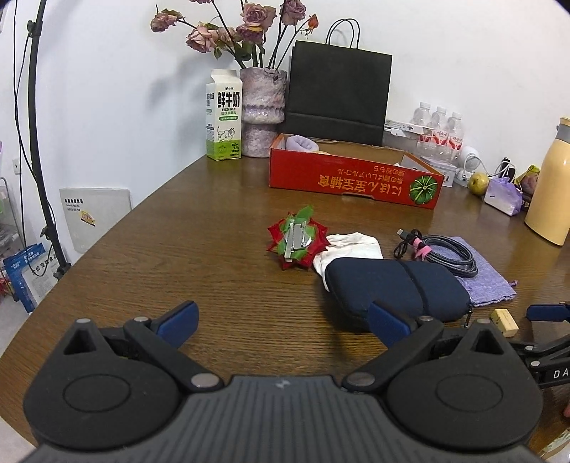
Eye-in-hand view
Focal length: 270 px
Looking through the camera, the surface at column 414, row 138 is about 61.8 cm away.
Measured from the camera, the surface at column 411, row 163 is 57.9 cm away.
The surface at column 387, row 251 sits 31.3 cm from the camera.
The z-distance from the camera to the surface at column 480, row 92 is 61.3 cm.
